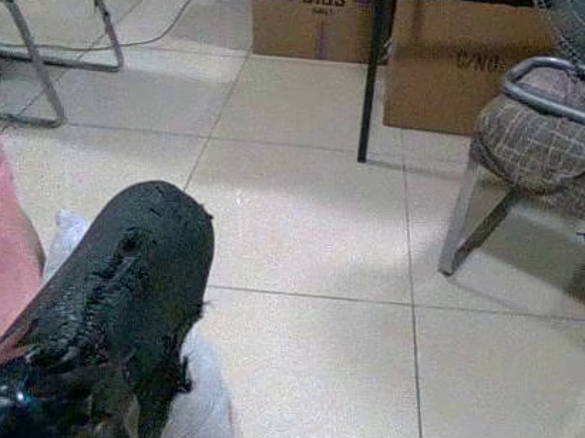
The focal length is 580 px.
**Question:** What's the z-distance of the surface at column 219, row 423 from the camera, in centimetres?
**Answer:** 90.9

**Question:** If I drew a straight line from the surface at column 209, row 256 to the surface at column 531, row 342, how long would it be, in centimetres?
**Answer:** 112.8

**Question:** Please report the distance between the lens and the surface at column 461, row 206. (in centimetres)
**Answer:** 111.1

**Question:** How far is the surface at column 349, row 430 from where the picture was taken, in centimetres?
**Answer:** 98.2

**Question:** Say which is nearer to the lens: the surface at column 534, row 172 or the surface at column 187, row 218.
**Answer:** surface at column 187, row 218

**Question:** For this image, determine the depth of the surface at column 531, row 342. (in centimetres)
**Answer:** 110.3

